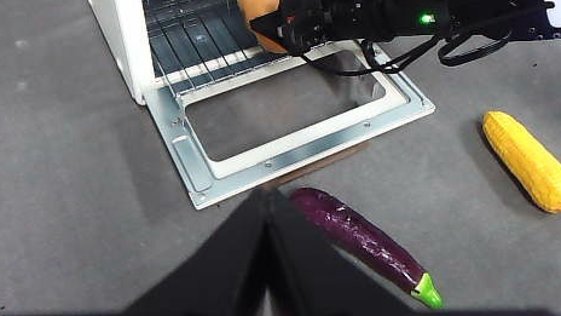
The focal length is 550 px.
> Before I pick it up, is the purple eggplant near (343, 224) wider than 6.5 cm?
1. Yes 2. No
2
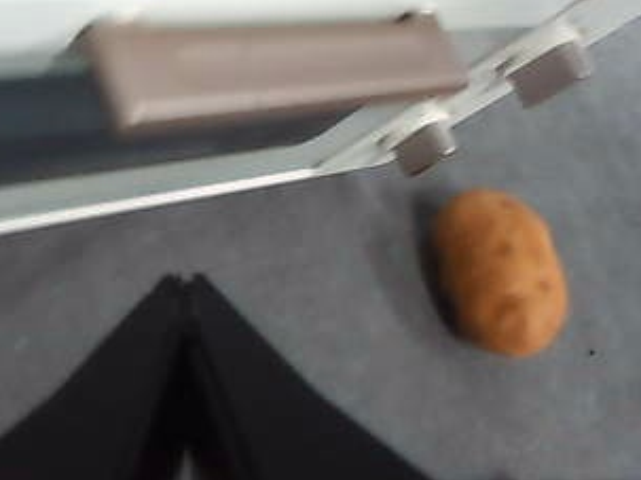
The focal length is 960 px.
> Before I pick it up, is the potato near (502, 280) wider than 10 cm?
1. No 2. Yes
1
